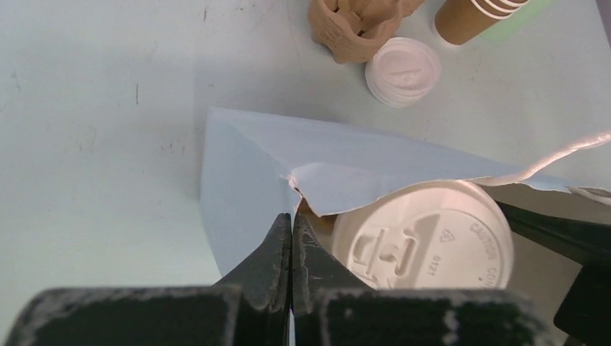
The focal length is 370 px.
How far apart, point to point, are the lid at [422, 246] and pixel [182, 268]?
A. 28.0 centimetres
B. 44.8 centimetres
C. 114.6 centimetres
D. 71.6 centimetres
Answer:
A
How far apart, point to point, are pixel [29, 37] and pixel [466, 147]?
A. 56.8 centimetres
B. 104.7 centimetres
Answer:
A
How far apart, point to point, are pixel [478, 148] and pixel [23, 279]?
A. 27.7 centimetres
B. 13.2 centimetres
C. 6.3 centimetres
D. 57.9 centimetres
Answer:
D
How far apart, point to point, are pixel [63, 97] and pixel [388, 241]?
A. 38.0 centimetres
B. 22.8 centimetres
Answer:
A
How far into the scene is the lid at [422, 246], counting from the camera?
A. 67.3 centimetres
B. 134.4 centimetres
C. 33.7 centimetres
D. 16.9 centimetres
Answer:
D
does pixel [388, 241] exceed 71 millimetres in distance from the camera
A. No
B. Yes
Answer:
B
